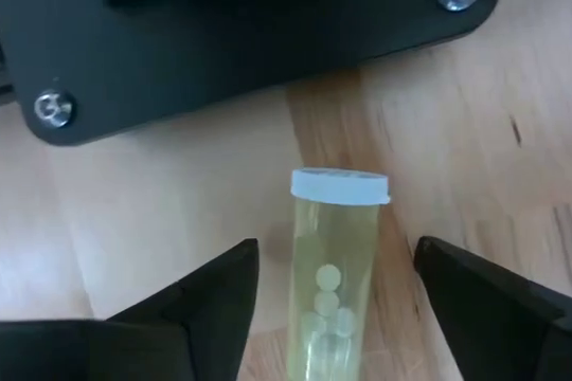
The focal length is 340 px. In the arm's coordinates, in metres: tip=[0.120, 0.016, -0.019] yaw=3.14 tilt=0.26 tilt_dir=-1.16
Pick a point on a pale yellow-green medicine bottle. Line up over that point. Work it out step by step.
Pale yellow-green medicine bottle: pixel (340, 195)
Where the gripper would land: (341, 253)
Error right in the picture ≈ 0.000 m
Error up in the picture ≈ 0.021 m
Picture right, in the arm's axes = (cos(yaw), sin(yaw)) = (cos(3.14), sin(3.14)) = (-1.000, 0.002)
Picture up, in the arm's axes = (-sin(yaw), cos(yaw)) = (-0.002, -1.000)
Move = error right × picture right + error up × picture up = 0.000 × (-1.000, 0.002) + 0.021 × (-0.002, -1.000) = (0.000, -0.021) m
Target = tip + move = (0.120, 0.016) + (0.000, -0.021) = (0.120, -0.005) m
Distance to move = √(0.000² + (-0.021)²) = 0.021 m
Lined up already (within 0.02 m)? 0.021 ≥ 0.02, so no
